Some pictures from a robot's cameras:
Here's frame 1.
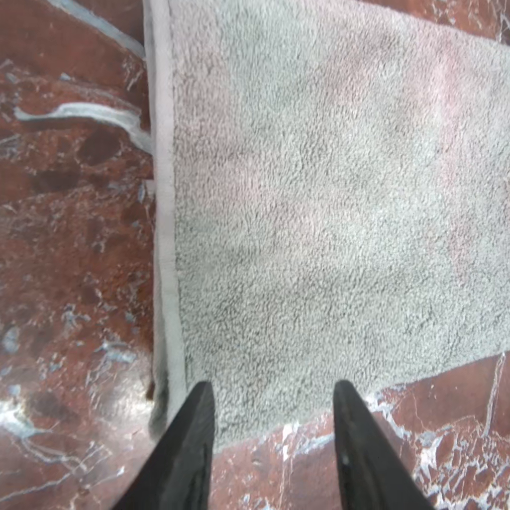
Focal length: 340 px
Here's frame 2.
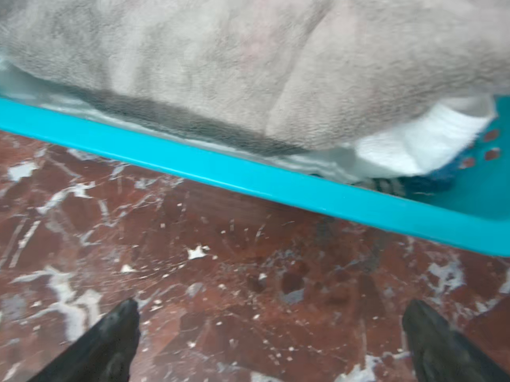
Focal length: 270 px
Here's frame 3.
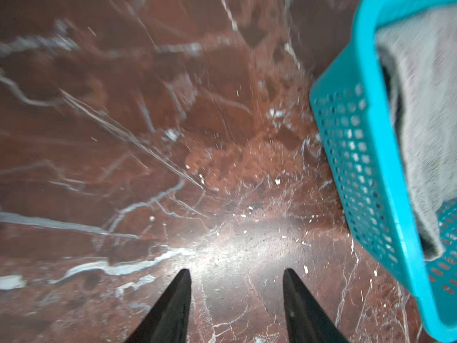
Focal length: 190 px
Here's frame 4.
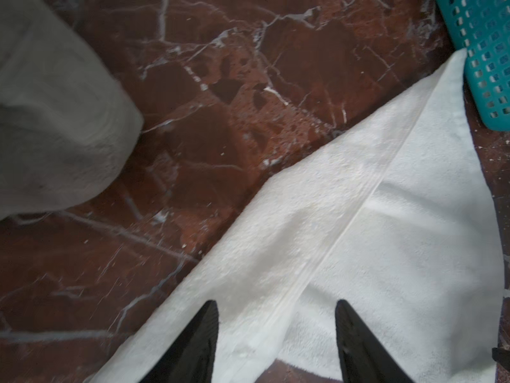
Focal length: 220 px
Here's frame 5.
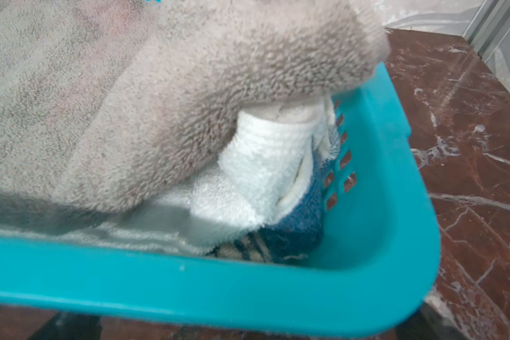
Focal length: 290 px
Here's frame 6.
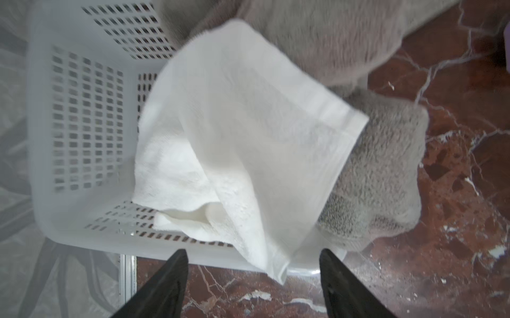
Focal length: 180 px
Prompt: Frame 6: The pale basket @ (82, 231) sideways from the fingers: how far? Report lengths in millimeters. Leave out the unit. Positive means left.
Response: +194

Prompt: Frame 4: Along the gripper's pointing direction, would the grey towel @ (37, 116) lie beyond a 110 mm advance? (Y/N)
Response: N

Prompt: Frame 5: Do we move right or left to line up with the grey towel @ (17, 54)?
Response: left

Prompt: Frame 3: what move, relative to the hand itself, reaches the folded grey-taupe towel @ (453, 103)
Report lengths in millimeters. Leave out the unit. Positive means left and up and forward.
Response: (-232, +56, +147)

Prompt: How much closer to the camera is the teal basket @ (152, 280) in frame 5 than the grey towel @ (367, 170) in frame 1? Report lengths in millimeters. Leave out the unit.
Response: 112

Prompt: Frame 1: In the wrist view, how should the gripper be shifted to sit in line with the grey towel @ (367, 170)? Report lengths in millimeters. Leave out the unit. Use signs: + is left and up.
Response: (-52, +24)

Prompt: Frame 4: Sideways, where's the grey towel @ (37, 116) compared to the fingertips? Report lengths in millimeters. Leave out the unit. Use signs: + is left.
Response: +124

